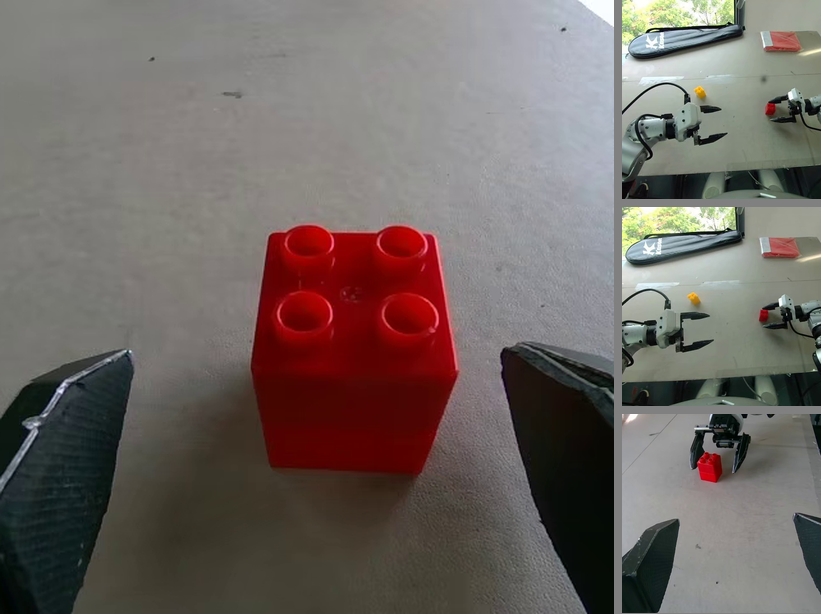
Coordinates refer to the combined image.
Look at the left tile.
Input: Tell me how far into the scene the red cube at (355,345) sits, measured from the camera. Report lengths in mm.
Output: The distance from the camera to the red cube at (355,345) is 81 millimetres.
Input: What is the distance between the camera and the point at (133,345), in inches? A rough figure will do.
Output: The camera sees the point at (133,345) at a depth of 5 inches.
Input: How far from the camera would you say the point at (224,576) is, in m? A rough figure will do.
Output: The depth of the point at (224,576) is 0.09 metres.
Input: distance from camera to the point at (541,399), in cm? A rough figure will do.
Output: The estimated depth of the point at (541,399) from the camera is 9 centimetres.
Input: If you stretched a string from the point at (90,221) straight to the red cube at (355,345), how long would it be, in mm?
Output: Measured in 3D, the distance from the point at (90,221) to the red cube at (355,345) is 110 millimetres.
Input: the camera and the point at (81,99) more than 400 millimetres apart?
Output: No
